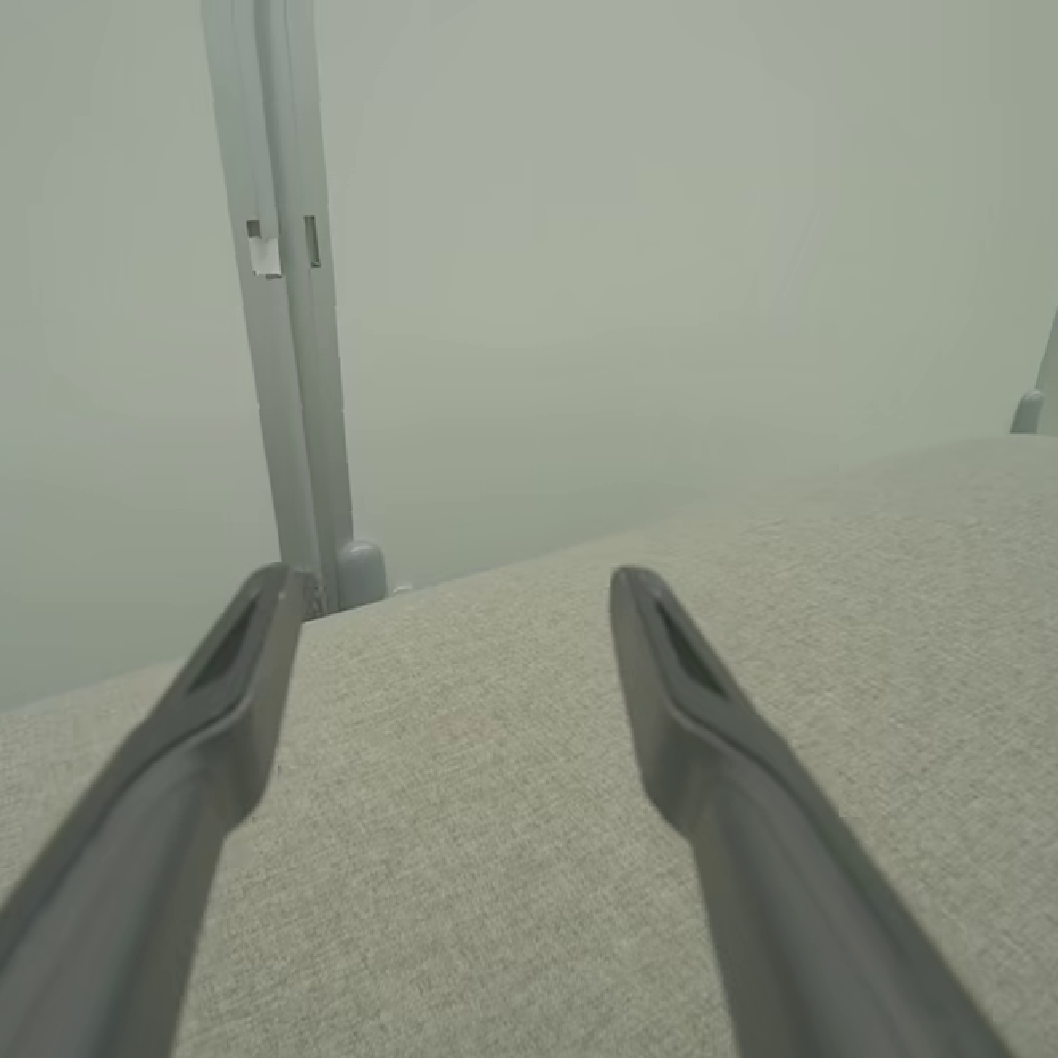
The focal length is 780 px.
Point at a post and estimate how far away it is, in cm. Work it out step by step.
Position in the image: (288, 319)
Edges: (243, 309), (335, 297)
Size in the image = sqrt((335 - 243)**2 + (309 - 297)**2) = 93 px
Actual size ~ 6.9 cm
Depth = focal length * actual size / size in the image = 780 * 6.9 / 93 = 57.9 cm
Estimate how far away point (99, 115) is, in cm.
45.9
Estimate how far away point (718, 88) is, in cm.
64.6
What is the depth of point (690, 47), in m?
0.620
